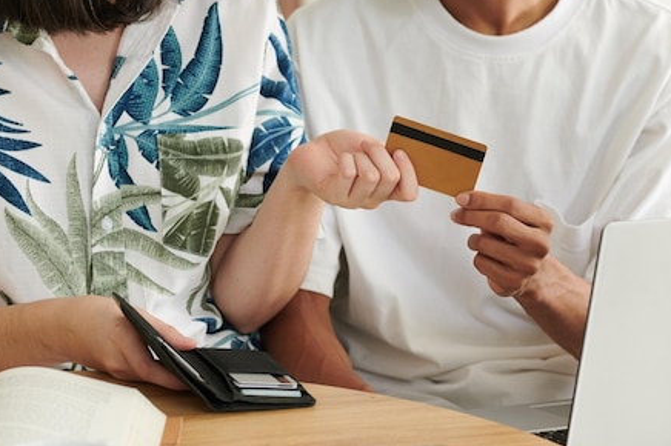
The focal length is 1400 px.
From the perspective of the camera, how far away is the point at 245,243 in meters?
1.68

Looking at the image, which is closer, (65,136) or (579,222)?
(65,136)

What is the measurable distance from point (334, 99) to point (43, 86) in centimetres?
46

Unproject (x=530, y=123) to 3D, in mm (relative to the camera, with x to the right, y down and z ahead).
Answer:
(261, -133, 1882)

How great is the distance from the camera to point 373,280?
73.1 inches

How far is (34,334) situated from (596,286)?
569 millimetres

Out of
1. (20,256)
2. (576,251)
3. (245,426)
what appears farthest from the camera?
(576,251)

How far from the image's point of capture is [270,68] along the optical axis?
1725mm

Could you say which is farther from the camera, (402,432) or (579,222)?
(579,222)

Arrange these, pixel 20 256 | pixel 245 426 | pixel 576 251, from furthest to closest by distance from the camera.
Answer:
pixel 576 251
pixel 20 256
pixel 245 426

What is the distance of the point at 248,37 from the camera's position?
1.69 metres

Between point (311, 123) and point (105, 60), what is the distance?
1.17ft

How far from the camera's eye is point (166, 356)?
4.15 feet

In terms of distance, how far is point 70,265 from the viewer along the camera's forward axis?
1591 millimetres

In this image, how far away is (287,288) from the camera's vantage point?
1.70 meters

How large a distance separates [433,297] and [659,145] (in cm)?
36

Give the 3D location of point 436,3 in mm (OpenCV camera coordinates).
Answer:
(139, -303, 1933)

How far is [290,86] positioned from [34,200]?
1.19ft

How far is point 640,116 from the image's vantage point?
73.1 inches

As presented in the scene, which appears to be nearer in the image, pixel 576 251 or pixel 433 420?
pixel 433 420

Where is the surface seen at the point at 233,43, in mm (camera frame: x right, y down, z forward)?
(-123, -216, 1689)

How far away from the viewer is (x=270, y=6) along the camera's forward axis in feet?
5.68

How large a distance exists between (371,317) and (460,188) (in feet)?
1.48
